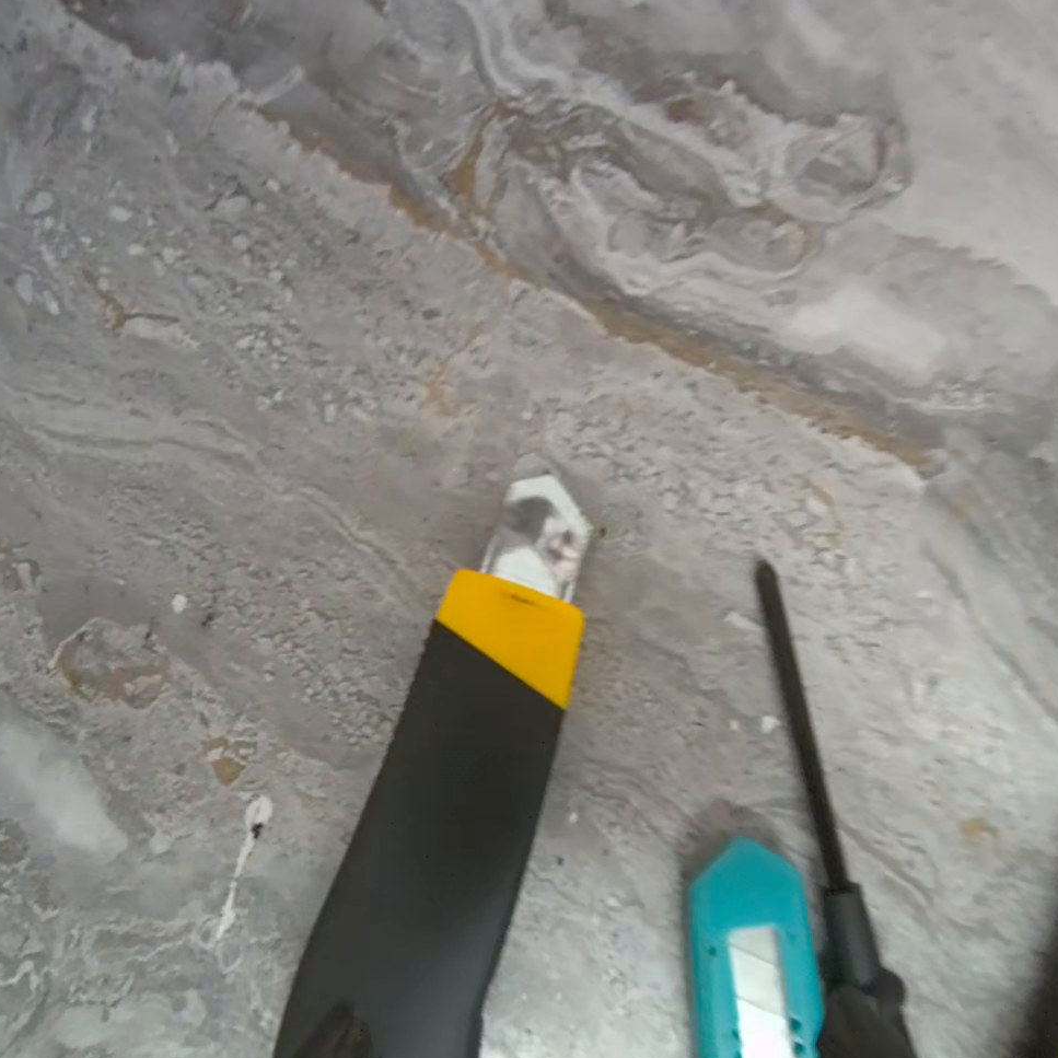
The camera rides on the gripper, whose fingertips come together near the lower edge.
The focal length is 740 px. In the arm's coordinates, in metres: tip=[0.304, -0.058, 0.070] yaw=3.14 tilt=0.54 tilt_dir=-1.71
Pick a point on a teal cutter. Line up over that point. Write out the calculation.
Teal cutter: pixel (758, 1025)
Spot straight below the gripper: (562, 900)
Error right in the picture: about 0.039 m
Error up in the picture: about -0.022 m
Picture right, in the arm's axes = (cos(yaw), sin(yaw)) = (cos(3.14), sin(3.14)) = (-1.000, 0.002)
Picture up, in the arm's axes = (-sin(yaw), cos(yaw)) = (-0.002, -1.000)
Move = error right * picture right + error up * picture up = 0.039 * (-1.000, 0.002) + (-0.022) * (-0.002, -1.000) = (-0.039, 0.022) m
Target = tip + move = (0.304, -0.058) + (-0.039, 0.022) = (0.265, -0.036) m
Distance to move = sqrt((-0.039)^2 + 0.022^2) = 0.045 m
Lined up before the move (within 0.02 m)? 0.045 >= 0.02, so no
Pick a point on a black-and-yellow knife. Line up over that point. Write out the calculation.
Black-and-yellow knife: pixel (441, 853)
Spot straight below the gripper: (562, 900)
Error right in the picture: about -0.023 m
Error up in the picture: about 0.013 m
Picture right, in the arm's axes = (cos(yaw), sin(yaw)) = (cos(3.14), sin(3.14)) = (-1.000, 0.002)
Picture up, in the arm's axes = (-sin(yaw), cos(yaw)) = (-0.002, -1.000)
Move = error right * picture right + error up * picture up = -0.023 * (-1.000, 0.002) + 0.013 * (-0.002, -1.000) = (0.023, -0.013) m
Target = tip + move = (0.304, -0.058) + (0.023, -0.013) = (0.327, -0.071) m
Distance to move = sqrt(0.023^2 + (-0.013)^2) = 0.026 m
Lined up before the move (within 0.02 m)? 0.026 >= 0.02, so no
